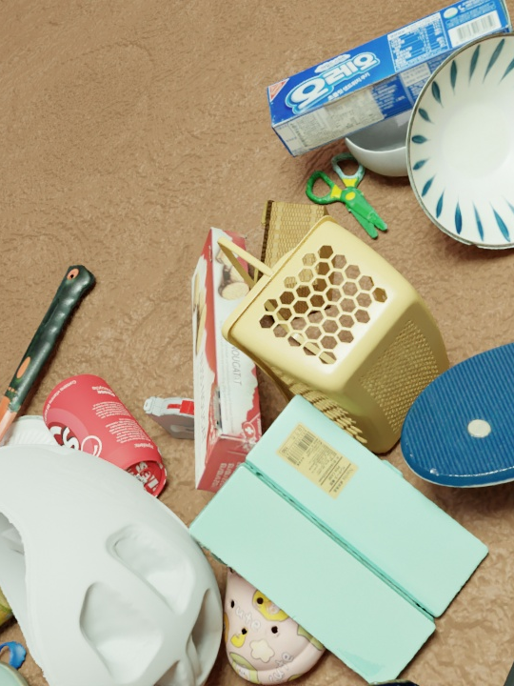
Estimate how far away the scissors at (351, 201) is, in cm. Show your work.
Edge pixels: (315, 171), (378, 237)
True size parallel to the image plane ≈ 9.2 cm
Apparent size = √((378 − 315)² + (237 − 171)²) = 91 px
Focal length ≈ 870 px
Depth = focal length × true size / apparent size = 870 × 9.2 / 91 = 88.0 cm
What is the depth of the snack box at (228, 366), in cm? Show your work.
Edge pixels: (211, 228), (218, 490)
True size parallel to the image plane ≈ 23.6 cm
Apparent size = √((218 − 211)² + (490 − 228)²) = 262 px
Depth = focal length × true size / apparent size = 870 × 23.6 / 262 = 78.4 cm
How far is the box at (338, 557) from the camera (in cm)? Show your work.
Edge pixels: (236, 469), (434, 631)
True size parallel to the image plane ≈ 18.9 cm
Apparent size = √((434 − 236)² + (631 − 469)²) = 256 px
Depth = focal length × true size / apparent size = 870 × 18.9 / 256 = 64.2 cm
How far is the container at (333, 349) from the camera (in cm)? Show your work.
Edge pixels: (218, 240), (421, 391)
True size parallel to the image plane ≈ 20.6 cm
Apparent size = √((421 − 218)² + (391 − 240)²) = 253 px
Depth = focal length × true size / apparent size = 870 × 20.6 / 253 = 70.8 cm
